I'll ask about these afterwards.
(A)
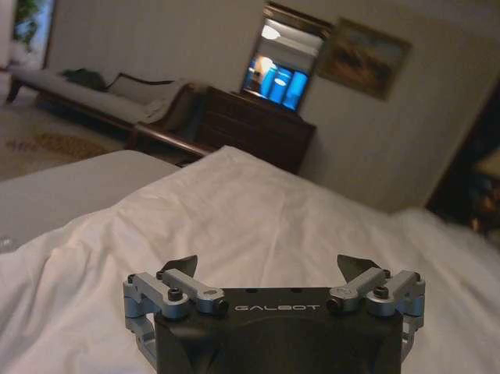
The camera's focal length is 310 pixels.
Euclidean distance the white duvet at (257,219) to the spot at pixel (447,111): 10.8 feet
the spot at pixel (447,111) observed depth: 10.8 feet
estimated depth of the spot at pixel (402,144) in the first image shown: 11.2 feet
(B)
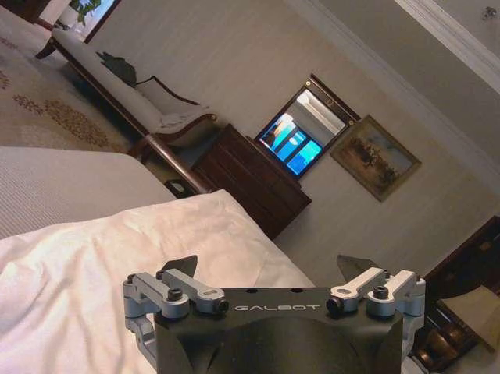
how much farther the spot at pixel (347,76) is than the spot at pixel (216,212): 6.7 feet
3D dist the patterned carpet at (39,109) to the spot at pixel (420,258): 12.9 feet
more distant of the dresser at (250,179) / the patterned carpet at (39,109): the dresser
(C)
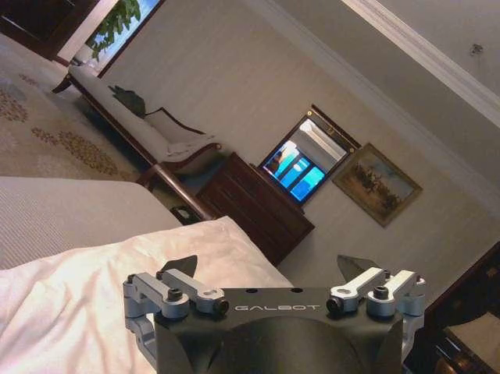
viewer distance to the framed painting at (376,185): 11.4 feet
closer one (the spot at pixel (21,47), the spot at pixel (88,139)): the spot at pixel (88,139)
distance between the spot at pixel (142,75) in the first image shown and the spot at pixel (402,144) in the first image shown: 10.1 feet
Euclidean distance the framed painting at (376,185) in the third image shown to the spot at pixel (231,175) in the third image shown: 5.4 feet
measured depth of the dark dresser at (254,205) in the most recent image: 10.5 feet
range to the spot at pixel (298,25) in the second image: 11.2 feet
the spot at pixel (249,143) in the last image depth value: 12.1 feet
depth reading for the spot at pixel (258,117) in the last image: 12.1 feet
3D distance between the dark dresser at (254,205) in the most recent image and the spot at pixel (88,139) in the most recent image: 5.8 feet
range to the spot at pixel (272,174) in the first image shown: 4.9 feet
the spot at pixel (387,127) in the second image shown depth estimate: 11.1 feet
